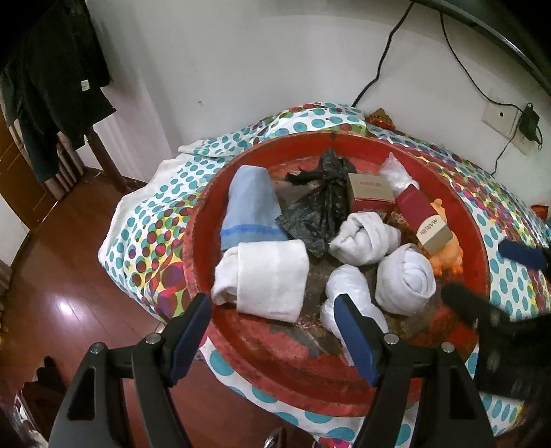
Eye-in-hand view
### Which sits closer to the camera, pixel (x=356, y=409) or the bag at pixel (x=320, y=207), in this frame? Write "absent" for anything that's not in the picture.
Comparing pixel (x=356, y=409) with the bag at pixel (x=320, y=207), the nearer to the camera is pixel (x=356, y=409).

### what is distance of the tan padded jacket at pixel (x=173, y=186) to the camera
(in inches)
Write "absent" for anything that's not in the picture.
absent

### Tell me how far into the scene pixel (x=295, y=302) sits, measured from the camera. (in inches)
As far as I can tell, pixel (x=295, y=302) is 5.6 in from the camera.

